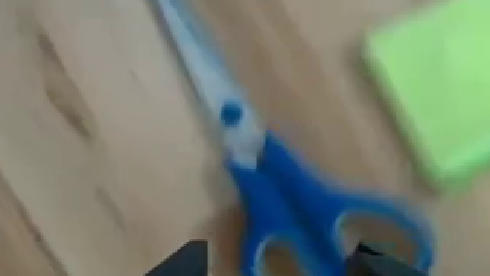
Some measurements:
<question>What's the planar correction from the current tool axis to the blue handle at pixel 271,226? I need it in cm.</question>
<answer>0.5 centimeters right and 4.0 centimeters down</answer>
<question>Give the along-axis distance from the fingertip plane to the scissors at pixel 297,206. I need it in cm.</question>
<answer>10.3 centimeters</answer>
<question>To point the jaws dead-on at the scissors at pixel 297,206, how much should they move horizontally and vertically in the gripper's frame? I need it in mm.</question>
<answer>16 millimeters right and 32 millimeters down</answer>
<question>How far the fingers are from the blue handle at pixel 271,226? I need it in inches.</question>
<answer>4.2 inches</answer>
